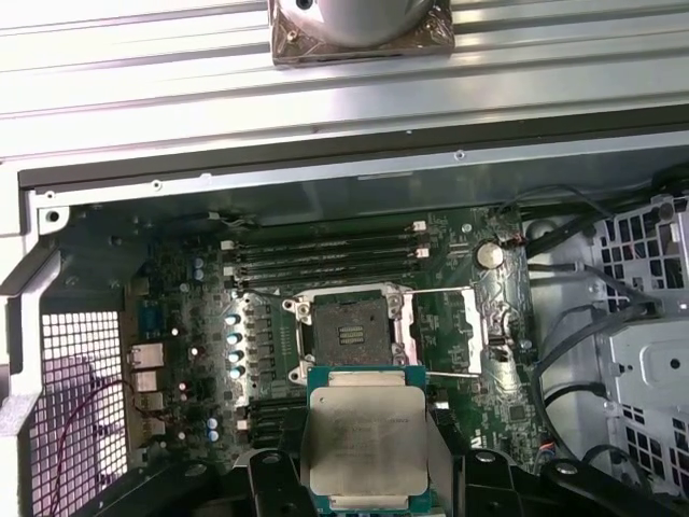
Between the spot at (458, 478) and the spot at (286, 306), the object deeper in the scene is the spot at (286, 306).
Relative to the camera, the cpu cover @ (444, 335) sits at a depth of 0.332 m.
The actual distance between the spot at (497, 133) and the cpu cover @ (444, 335) is close to 0.181 m.
Along the camera's viewing axis, the spot at (407, 445) is 0.154 m out.
The spot at (80, 458) sits 0.246 m from the camera.
Looking at the spot at (644, 213) and the spot at (497, 133), the one further back is the spot at (644, 213).
